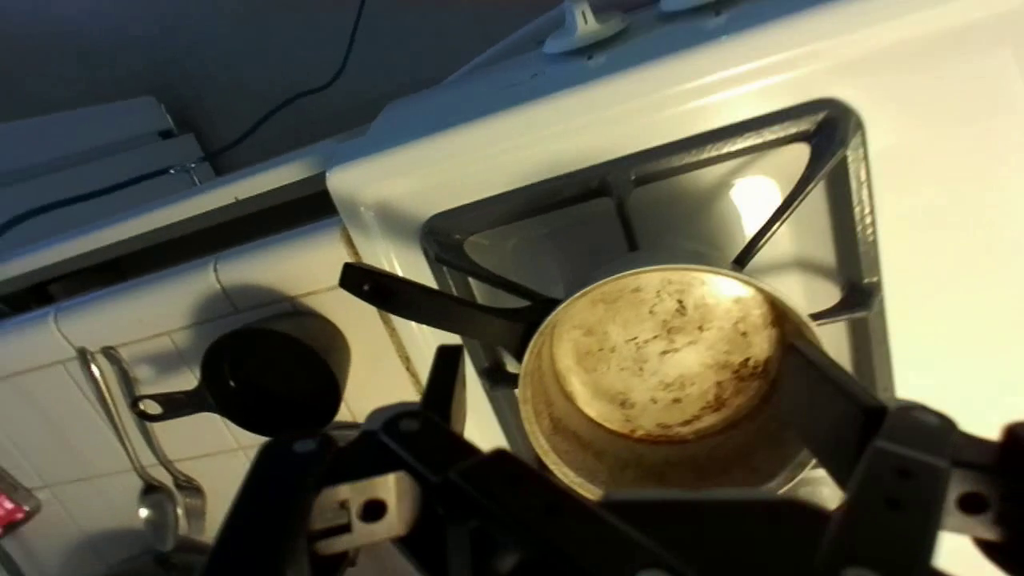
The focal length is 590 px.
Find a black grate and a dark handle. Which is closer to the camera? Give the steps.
Black grate: pixel (856, 239), depth ~ 35.0 cm
Dark handle: pixel (431, 304), depth ~ 30.4 cm
Comparison: 30.4 < 35.0
Answer: dark handle
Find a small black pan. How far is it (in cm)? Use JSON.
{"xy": [276, 379], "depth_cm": 40.7}
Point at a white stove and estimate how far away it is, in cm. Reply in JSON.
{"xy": [953, 201], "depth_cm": 33.1}
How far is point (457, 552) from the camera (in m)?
0.10
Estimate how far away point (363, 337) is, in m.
0.42
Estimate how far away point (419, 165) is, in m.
0.36
